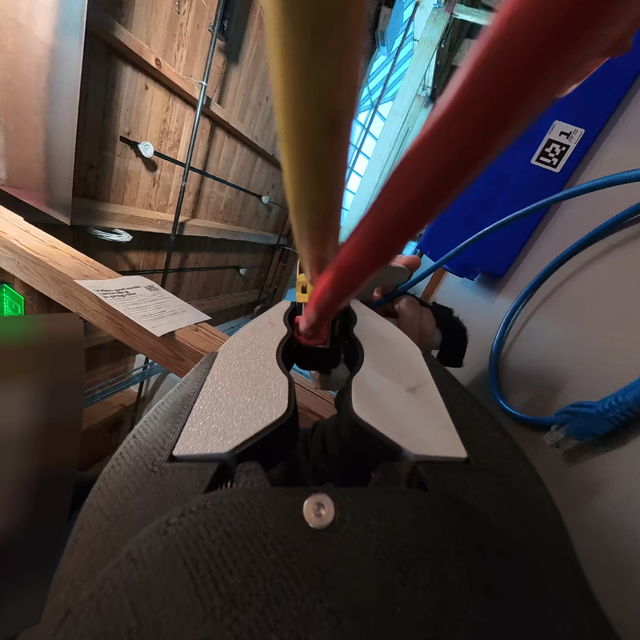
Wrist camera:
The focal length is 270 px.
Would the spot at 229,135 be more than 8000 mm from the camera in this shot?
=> no
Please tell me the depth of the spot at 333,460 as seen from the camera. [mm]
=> Its depth is about 347 mm.
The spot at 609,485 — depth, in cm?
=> It's roughly 10.7 cm from the lens.
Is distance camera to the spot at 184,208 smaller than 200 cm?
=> no
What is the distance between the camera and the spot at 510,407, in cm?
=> That's 17.8 cm.
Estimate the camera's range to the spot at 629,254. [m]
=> It's 0.157 m away.
